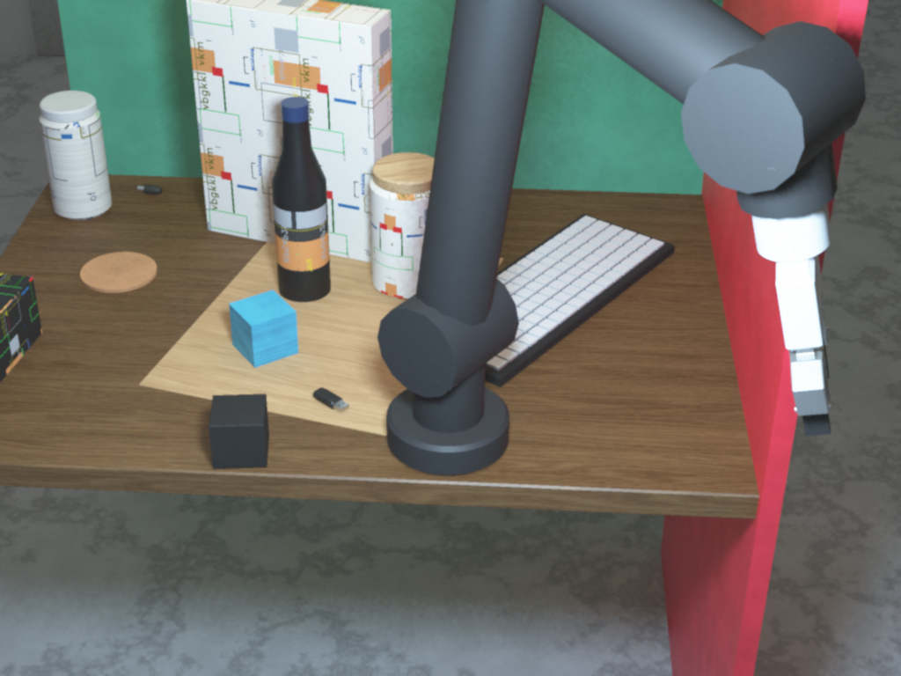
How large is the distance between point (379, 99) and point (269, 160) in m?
0.162

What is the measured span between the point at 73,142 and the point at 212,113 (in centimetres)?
18.4

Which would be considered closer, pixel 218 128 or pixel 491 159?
pixel 491 159

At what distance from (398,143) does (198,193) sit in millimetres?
305

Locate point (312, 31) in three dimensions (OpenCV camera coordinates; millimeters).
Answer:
(-151, -335, 1589)

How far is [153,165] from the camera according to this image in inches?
81.17

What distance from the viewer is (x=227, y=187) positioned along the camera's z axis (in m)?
1.741

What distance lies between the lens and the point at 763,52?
0.972m

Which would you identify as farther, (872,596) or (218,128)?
(872,596)

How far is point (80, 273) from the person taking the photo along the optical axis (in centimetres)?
168.9

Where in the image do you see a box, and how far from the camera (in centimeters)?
(272,69), 163.2 centimeters

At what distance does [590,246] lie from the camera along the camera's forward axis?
1.726 meters

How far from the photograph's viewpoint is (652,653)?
204.0 cm

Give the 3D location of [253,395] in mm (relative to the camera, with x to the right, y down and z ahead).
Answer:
(-190, 56, 1402)

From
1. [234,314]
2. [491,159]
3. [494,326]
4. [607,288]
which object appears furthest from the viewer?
[607,288]

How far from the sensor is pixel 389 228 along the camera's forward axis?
5.250 feet

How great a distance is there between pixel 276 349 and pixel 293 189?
0.175m

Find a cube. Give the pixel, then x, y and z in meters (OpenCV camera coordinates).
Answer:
(239, 431), at (-0.198, 0.088, 1.365)

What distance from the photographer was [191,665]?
6.603ft
